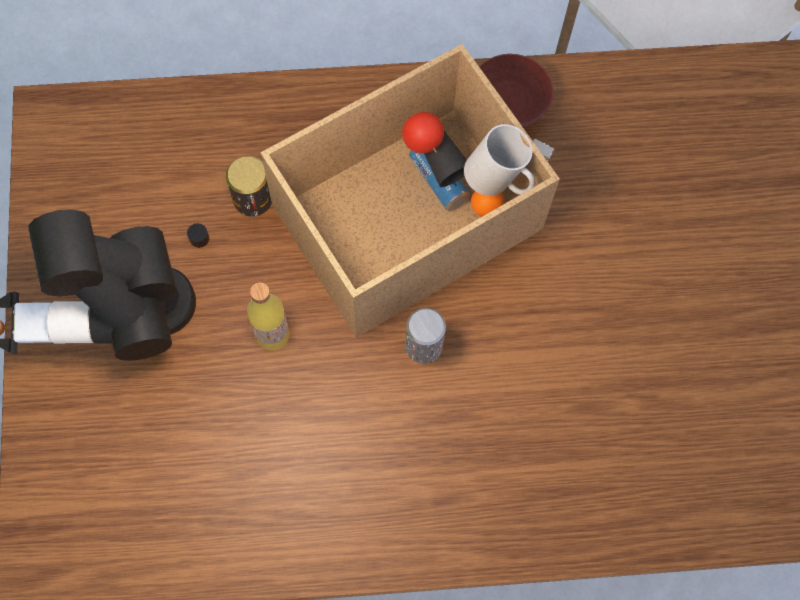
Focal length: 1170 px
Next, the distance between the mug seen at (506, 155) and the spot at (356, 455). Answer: Approximately 0.58 m.
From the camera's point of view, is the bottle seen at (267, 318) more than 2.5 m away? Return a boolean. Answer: false
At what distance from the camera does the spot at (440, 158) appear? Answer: Approximately 2.06 m.
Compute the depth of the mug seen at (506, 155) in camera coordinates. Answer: Around 2.04 m.
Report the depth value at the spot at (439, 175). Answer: Roughly 2.07 m from the viewpoint.
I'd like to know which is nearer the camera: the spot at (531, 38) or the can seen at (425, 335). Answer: The can seen at (425, 335) is the nearer one.
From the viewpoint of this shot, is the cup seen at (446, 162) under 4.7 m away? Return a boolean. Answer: true
